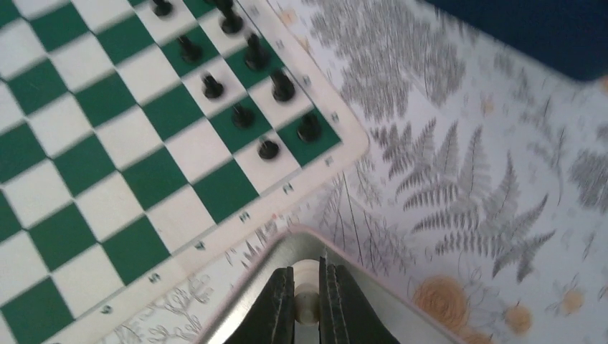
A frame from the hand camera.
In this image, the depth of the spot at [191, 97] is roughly 237 millimetres.
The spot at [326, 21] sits 255 millimetres from the camera.
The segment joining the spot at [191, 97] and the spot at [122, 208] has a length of 96 millimetres.
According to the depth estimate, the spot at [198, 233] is 219 millimetres from the camera.
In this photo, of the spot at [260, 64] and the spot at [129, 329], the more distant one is the spot at [260, 64].
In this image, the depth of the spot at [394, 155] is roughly 236 millimetres.
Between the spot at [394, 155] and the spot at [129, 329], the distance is 224 millimetres.
